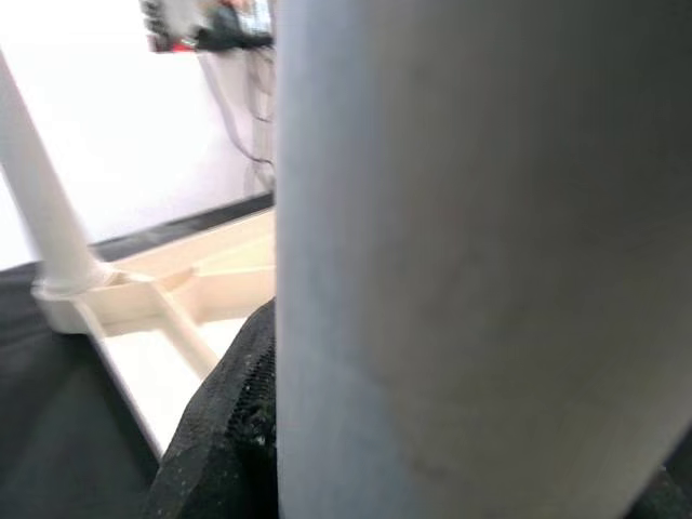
I'm wondering how far the leg at (476, 271) is from point (144, 412). In meters, please. Round it.
0.24
farther from camera: the leg at (476, 271) or point (104, 334)?
point (104, 334)
Distance of point (29, 482) from the lens? In meters, please. Round it.
0.21
If you stretched a string from point (261, 452) straight to point (24, 114), how long would it be? In meters, please. Round it.
0.36
hey which is further back, point (144, 412) or point (261, 452)
point (144, 412)
Find the distance between point (382, 252) and point (29, 482). In meters, please. Round it.
0.25
